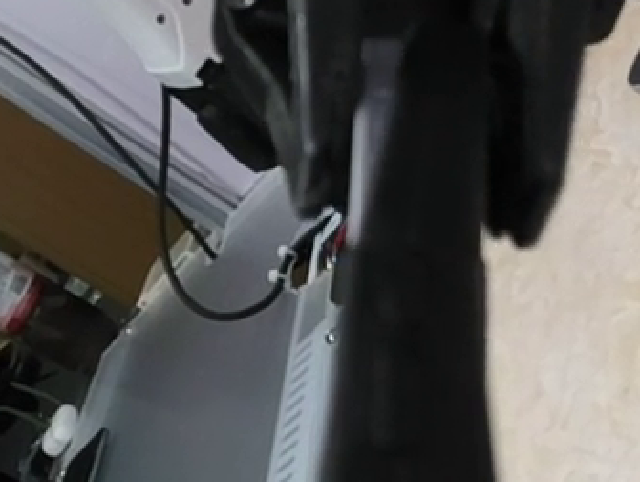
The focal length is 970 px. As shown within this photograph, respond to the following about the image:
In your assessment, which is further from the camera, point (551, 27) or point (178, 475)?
point (178, 475)

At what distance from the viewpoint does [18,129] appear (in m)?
1.720

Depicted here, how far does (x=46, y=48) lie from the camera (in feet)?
2.773

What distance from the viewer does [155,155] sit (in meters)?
0.901

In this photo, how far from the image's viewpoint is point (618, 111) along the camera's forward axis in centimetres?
43.3

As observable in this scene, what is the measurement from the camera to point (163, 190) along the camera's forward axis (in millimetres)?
643

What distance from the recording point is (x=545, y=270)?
41.5 centimetres

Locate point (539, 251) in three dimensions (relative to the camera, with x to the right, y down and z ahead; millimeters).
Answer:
(98, 5, 427)

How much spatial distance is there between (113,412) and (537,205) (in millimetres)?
814

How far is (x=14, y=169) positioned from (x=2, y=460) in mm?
2181

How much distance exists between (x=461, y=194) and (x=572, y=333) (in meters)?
0.296

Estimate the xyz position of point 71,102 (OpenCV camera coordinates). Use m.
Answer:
(-0.217, -0.118, 0.833)

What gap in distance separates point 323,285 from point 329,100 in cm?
50.3

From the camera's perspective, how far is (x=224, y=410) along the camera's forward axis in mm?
651

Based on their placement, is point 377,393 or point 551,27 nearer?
point 377,393

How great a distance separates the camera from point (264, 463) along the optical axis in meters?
0.547
